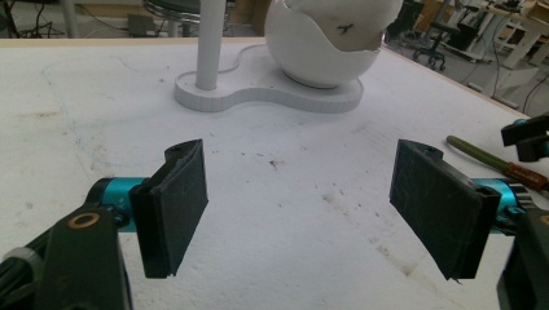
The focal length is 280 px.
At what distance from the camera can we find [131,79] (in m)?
0.281

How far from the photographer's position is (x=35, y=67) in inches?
10.19

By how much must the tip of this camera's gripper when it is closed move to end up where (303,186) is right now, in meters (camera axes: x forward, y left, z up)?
(0.103, -0.013, -0.017)

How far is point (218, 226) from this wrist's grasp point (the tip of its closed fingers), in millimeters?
81

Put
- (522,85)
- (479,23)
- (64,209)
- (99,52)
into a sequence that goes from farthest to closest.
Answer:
(479,23)
(522,85)
(99,52)
(64,209)

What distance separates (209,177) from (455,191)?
15.8 cm

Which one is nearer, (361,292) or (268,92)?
(361,292)

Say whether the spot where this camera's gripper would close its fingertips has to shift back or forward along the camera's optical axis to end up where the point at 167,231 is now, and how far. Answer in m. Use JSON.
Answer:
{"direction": "back", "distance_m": 0.039}

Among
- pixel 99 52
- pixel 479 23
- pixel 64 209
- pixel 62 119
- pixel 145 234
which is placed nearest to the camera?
pixel 145 234

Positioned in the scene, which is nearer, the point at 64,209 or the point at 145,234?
the point at 145,234

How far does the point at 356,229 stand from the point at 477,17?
393.5 cm

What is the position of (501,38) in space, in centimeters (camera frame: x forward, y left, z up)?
(312.3, -254.2, 131.4)

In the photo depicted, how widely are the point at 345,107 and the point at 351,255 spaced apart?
7.83 inches

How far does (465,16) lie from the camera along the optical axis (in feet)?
10.267

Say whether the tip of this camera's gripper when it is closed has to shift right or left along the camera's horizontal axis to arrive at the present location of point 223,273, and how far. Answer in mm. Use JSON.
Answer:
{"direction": "left", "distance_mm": 37}

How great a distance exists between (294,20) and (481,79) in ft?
11.656

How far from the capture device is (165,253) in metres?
0.075

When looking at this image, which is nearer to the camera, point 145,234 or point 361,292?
point 145,234

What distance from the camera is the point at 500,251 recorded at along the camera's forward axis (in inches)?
8.38

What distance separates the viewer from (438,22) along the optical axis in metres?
3.052

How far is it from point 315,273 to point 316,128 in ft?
0.534

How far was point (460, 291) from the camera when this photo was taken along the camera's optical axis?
0.175 meters

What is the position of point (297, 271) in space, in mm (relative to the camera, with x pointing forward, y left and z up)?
(160, -13, -67)

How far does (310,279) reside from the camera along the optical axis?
0.517 feet

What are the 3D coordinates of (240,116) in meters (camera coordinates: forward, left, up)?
(0.274, 0.034, 0.037)

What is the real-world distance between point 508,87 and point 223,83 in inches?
134.99

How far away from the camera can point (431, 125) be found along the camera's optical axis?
36.8cm
